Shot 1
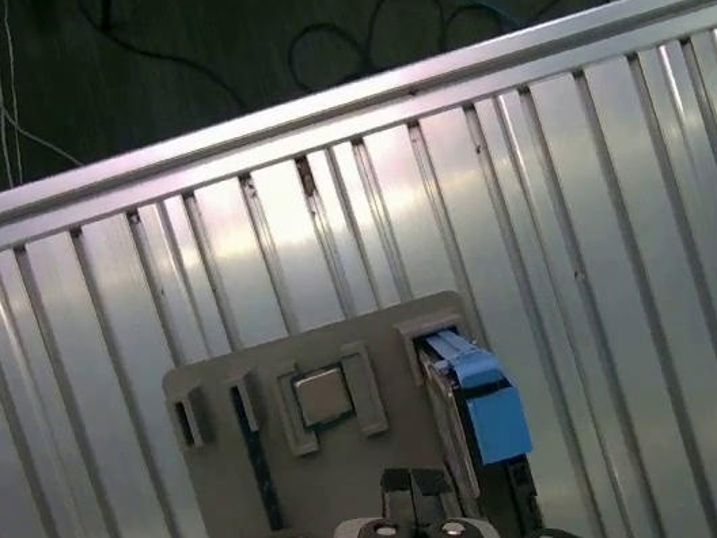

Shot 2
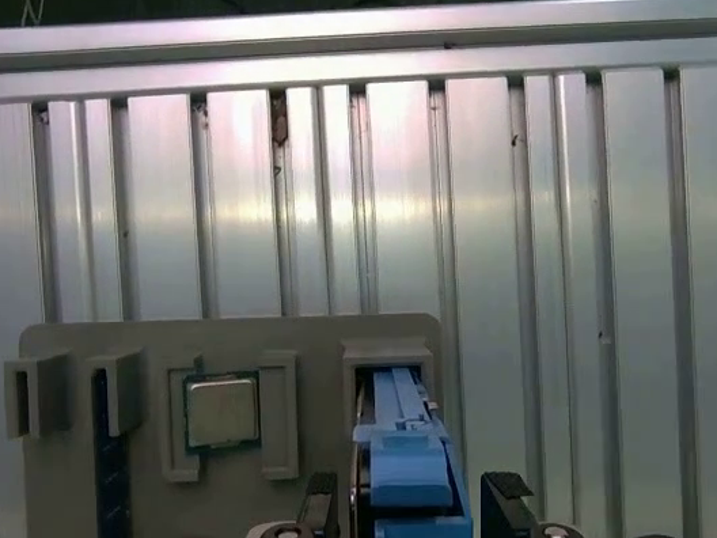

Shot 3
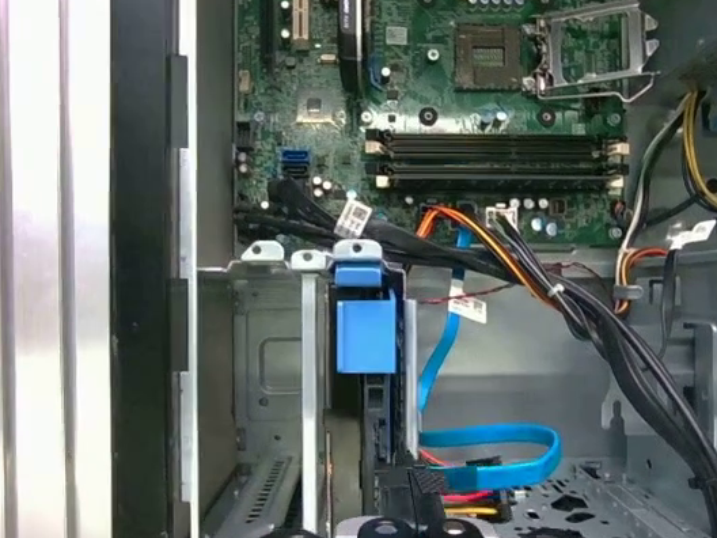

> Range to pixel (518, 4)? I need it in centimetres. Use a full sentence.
Looking through the camera, pixel (518, 4) is about 33.8 cm away.
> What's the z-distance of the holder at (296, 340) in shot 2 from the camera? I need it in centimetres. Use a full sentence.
By my estimate, the holder at (296, 340) in shot 2 is 26.1 cm from the camera.
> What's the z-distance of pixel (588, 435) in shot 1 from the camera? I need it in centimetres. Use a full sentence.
Pixel (588, 435) in shot 1 appears at a camera distance of 36.2 cm.
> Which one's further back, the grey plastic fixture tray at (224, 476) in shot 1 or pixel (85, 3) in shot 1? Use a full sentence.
Of the grey plastic fixture tray at (224, 476) in shot 1 and pixel (85, 3) in shot 1, the one sitting further away is pixel (85, 3) in shot 1.
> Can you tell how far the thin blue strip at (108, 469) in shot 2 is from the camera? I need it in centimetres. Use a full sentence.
The camera is separated from the thin blue strip at (108, 469) in shot 2 by 24.5 cm.
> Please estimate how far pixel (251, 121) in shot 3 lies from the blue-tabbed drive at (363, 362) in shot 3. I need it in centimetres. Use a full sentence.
Going straight from pixel (251, 121) in shot 3 to the blue-tabbed drive at (363, 362) in shot 3 covers 19.7 cm.
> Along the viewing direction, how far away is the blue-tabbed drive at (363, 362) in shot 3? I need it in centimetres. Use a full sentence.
Along the camera's viewing axis, the blue-tabbed drive at (363, 362) in shot 3 is 19.3 cm out.
